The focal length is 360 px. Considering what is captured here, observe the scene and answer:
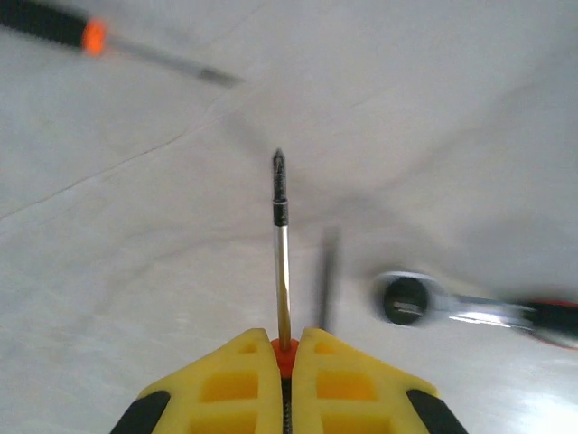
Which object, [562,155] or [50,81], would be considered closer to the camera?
[50,81]

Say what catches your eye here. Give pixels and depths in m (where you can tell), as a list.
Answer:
- loose ratchet wrench (452, 308): 0.178 m
- screwdriver (281, 235)

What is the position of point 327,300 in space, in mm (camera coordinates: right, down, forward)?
(21, 40, 171)

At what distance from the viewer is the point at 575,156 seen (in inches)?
6.17

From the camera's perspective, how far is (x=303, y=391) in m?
0.063

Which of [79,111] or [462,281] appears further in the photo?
[462,281]

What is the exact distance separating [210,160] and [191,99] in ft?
0.080

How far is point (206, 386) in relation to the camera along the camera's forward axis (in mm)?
67

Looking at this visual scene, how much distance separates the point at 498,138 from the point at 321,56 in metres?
0.084

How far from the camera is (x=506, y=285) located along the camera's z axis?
0.176 m

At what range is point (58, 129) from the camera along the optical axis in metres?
0.137

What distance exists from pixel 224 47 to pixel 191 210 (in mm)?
66

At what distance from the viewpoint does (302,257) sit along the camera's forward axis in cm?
16.3

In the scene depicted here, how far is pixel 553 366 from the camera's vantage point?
0.196m

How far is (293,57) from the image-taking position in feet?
0.444

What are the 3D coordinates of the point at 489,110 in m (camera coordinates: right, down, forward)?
(0.086, -0.045, 0.147)

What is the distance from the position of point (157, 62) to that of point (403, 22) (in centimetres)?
9.4

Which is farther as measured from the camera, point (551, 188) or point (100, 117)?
point (551, 188)
